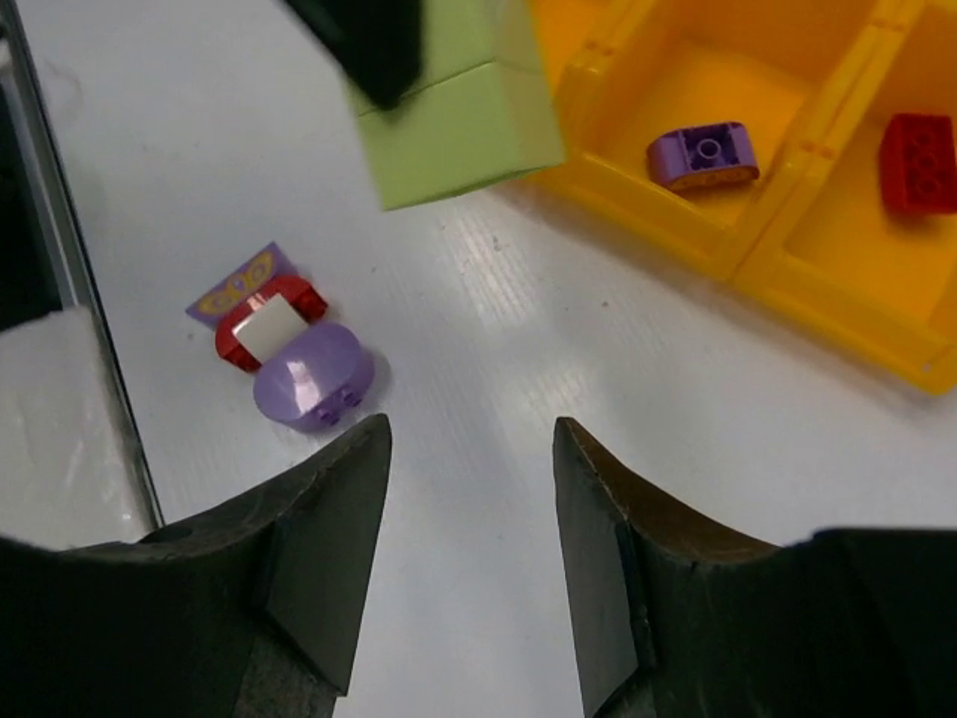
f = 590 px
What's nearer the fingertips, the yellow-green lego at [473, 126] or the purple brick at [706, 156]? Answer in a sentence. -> When the yellow-green lego at [473, 126] and the purple brick at [706, 156] are compared by distance to the fingertips, the closer is the yellow-green lego.
